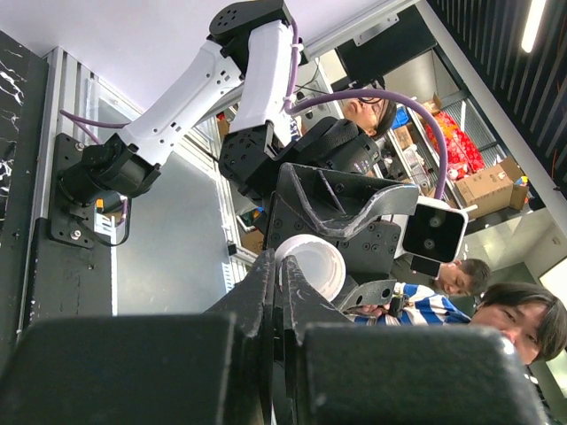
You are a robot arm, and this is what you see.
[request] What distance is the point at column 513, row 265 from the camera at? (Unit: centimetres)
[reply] ~376.3 centimetres
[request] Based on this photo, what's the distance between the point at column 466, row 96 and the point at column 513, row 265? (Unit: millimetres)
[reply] ~1914 millimetres
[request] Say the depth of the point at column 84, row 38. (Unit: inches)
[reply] ~26.0 inches
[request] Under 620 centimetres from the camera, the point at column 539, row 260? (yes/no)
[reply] Yes
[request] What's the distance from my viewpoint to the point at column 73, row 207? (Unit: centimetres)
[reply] ~53.5 centimetres
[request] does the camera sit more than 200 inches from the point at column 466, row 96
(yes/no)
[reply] No
